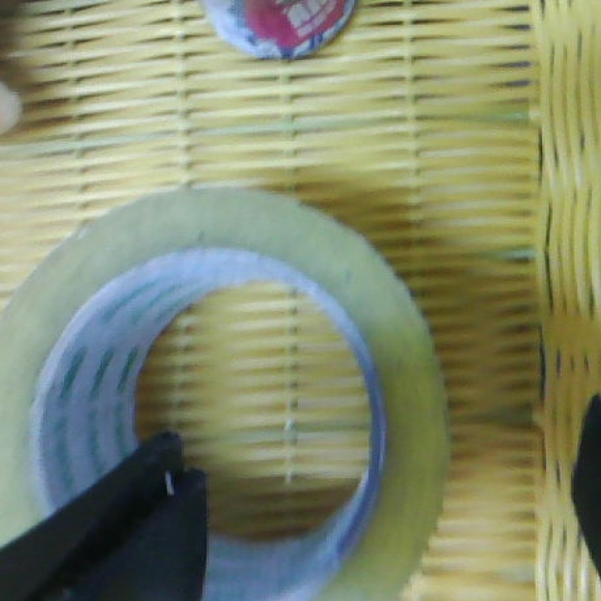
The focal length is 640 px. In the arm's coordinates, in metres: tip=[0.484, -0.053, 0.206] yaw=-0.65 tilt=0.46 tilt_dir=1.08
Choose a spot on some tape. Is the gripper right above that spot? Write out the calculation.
Tape: pixel (52, 401)
Where the gripper would land: (397, 452)
Gap right in the picture ~ -0.080 m
Gap up in the picture ~ 0.013 m
Picture right, in the arm's axes = (cos(yaw), sin(yaw)) = (cos(-0.65), sin(-0.65)) = (0.796, -0.605)
Picture up, in the arm's axes = (-sin(yaw), cos(yaw)) = (0.605, 0.796)
Move = gap right * picture right + gap up * picture up = -0.080 * (0.796, -0.605) + 0.013 * (0.605, 0.796) = (-0.056, 0.059) m
New position = tip + move = (0.484, -0.053) + (-0.056, 0.059) = (0.428, 0.006) m
Distance to move = sqrt((-0.056)**2 + 0.059**2) = 0.081 m
Lined up (within 0.02 m)? 0.081 >= 0.02, so no
